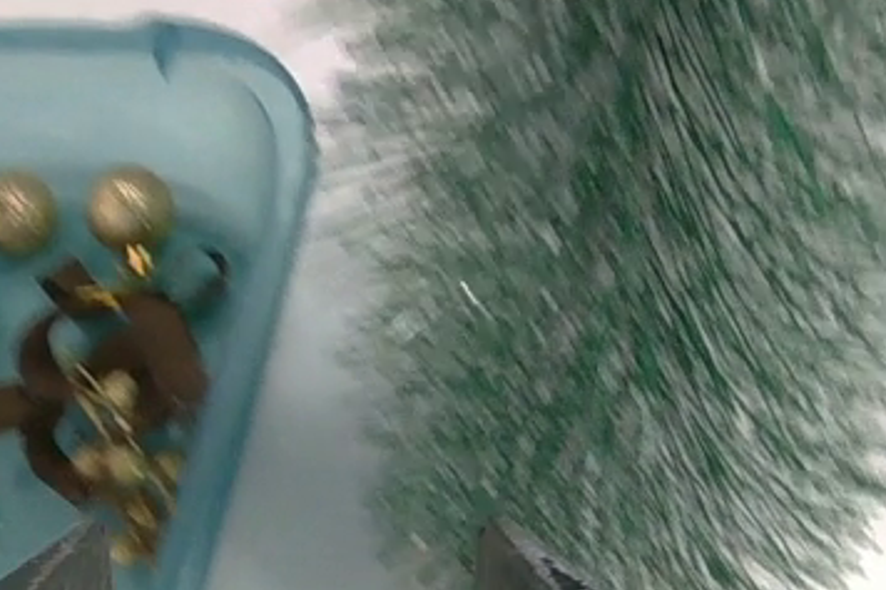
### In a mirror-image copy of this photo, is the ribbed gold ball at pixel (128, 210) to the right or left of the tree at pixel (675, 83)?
right

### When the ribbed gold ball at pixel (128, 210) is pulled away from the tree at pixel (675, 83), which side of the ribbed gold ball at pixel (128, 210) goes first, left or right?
left

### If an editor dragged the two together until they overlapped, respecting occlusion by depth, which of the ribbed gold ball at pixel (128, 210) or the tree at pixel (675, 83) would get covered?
the ribbed gold ball

